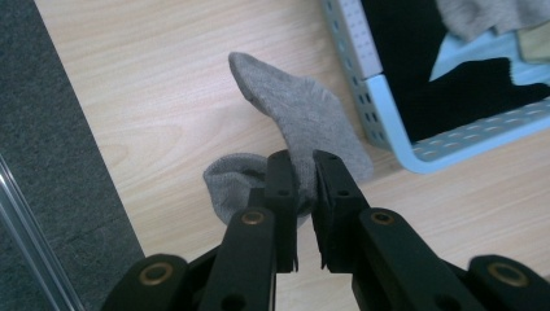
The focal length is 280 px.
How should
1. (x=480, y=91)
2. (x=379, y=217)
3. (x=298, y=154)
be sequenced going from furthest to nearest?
(x=480, y=91), (x=298, y=154), (x=379, y=217)

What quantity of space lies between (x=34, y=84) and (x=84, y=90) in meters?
0.863

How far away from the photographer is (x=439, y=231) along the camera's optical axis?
10.42 inches

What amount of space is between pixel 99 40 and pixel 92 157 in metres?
0.802

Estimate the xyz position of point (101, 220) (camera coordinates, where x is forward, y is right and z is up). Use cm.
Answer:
(92.3, -57.2, -21.6)

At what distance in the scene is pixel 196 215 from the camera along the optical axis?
0.249 metres

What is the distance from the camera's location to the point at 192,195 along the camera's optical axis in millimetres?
246

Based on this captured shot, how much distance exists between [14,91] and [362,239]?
3.771ft

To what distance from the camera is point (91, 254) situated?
94.0cm

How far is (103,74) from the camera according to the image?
230mm

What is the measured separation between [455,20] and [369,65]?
0.129 metres

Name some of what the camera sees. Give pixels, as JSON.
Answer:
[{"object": "held sock", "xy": [298, 110]}]

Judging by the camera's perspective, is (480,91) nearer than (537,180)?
Yes

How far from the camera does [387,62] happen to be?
0.234 metres

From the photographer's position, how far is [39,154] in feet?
2.893

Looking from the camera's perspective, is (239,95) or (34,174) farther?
(34,174)

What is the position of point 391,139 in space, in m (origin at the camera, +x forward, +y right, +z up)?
(0.165, 0.068, 0.010)

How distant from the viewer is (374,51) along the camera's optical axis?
0.159 m
